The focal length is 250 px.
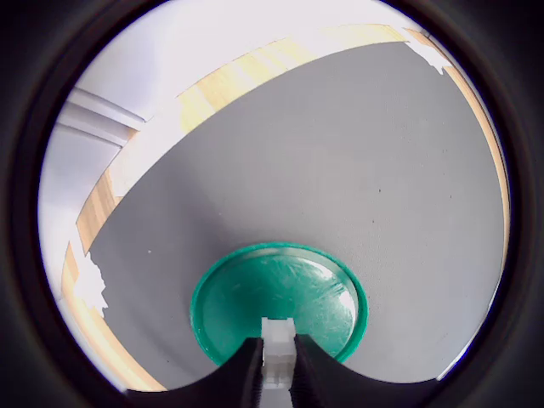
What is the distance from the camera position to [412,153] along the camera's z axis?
0.103 m

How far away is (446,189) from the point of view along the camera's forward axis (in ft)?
0.330

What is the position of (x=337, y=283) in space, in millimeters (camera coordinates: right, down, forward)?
(28, 32, 99)

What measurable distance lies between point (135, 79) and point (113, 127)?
0.117ft

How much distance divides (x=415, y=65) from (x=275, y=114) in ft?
0.420

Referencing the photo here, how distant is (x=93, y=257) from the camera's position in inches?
4.41

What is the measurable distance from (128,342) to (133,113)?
162 mm

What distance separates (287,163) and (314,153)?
13 millimetres

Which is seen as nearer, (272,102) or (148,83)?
(148,83)

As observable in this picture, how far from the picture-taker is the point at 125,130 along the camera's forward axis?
0.339ft

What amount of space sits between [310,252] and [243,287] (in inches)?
1.31

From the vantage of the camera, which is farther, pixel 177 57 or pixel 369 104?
pixel 369 104

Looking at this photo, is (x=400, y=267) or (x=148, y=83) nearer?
(x=148, y=83)

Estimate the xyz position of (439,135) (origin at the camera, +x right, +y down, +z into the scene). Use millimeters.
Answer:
(104, -48, 101)

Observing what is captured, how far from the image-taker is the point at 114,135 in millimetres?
95

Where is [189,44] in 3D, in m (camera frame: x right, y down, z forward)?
(-0.040, -0.078, 0.073)

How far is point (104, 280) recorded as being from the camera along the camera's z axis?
0.111m

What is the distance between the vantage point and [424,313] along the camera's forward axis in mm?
100

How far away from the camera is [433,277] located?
0.100m

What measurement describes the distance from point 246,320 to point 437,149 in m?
0.141

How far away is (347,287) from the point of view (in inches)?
3.88
